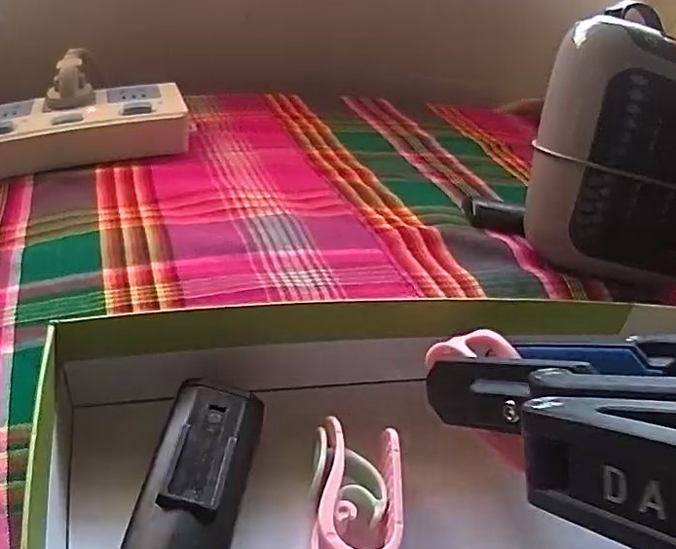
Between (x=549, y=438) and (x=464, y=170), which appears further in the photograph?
(x=464, y=170)

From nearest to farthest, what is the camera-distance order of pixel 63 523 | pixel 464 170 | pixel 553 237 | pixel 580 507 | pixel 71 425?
pixel 580 507, pixel 63 523, pixel 71 425, pixel 553 237, pixel 464 170

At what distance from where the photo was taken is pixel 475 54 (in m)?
0.54

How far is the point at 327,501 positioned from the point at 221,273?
12.8 centimetres

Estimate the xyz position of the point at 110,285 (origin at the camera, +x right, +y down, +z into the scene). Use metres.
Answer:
(-0.090, 0.002, 0.229)

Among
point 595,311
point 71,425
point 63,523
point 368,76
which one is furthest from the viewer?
point 368,76

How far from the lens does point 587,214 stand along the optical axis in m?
0.27

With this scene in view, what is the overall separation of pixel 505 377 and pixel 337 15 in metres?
0.44

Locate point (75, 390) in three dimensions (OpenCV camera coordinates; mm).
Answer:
(-80, 33, 168)

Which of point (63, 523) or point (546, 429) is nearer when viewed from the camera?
point (546, 429)

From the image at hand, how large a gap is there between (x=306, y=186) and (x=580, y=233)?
0.14 meters

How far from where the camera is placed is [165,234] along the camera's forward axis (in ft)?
0.87

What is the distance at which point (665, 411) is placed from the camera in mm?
86

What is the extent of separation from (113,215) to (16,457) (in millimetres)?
148

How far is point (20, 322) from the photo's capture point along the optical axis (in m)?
0.20

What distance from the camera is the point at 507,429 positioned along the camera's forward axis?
0.14m

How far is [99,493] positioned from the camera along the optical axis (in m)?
0.15

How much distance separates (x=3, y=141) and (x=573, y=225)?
300mm

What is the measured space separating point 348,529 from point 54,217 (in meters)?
0.22

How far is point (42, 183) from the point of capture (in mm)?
304

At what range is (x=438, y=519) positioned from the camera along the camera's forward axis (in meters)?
0.16

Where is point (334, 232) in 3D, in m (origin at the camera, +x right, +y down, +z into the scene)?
(-0.001, -0.021, 0.290)

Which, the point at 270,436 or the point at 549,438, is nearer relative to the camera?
the point at 549,438
